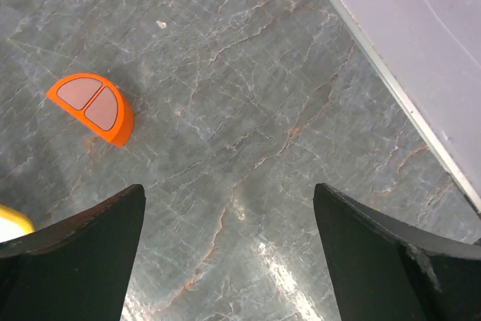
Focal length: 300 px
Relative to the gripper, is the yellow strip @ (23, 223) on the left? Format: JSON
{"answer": true}
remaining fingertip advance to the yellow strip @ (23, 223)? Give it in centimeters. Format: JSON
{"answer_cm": 1.3}
